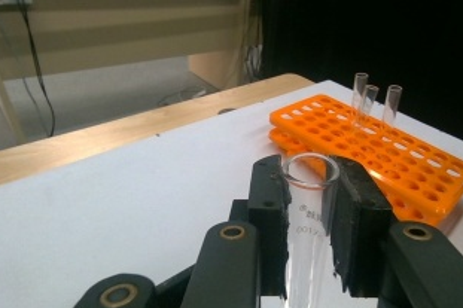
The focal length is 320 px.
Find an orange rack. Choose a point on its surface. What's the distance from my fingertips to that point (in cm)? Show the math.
Where the fingertips would meet: pixel (301, 184), depth ~ 11.2 cm
Orange rack: pixel (422, 177), depth ~ 36.2 cm
Ahead = object depth - fingertip depth = 36.2 - 11.2 = 25.0 cm
Right of the fingertips ~ 15.8 cm
Down from the fingertips ~ -0.3 cm
Total distance = sqrt(ahead**2 + right**2 + down**2) = sqrt(25.0**2 + 15.8**2 + (-0.3)**2) = 29.6 cm
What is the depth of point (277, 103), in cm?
56.9
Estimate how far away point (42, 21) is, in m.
1.214
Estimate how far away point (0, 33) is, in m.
1.159
